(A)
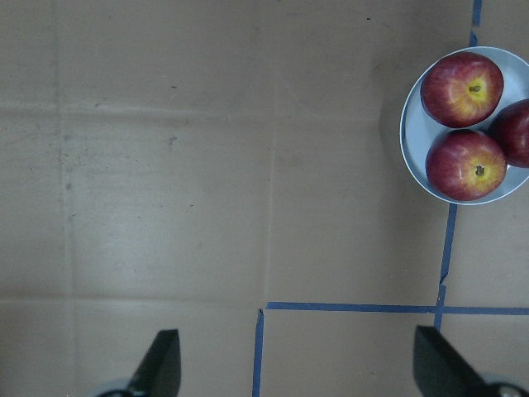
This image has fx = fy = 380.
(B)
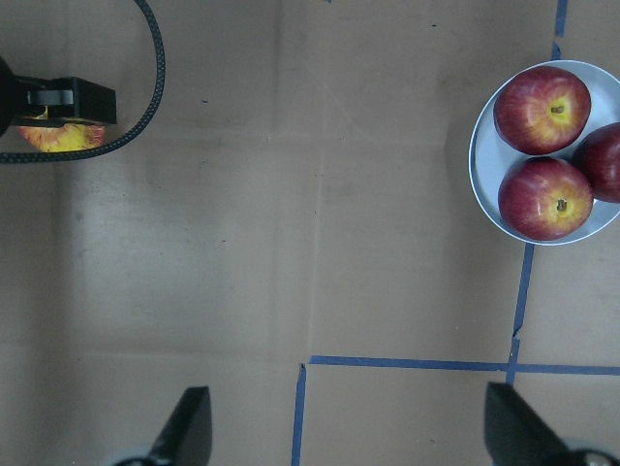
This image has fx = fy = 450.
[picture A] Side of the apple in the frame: right.
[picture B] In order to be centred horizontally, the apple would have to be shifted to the left.
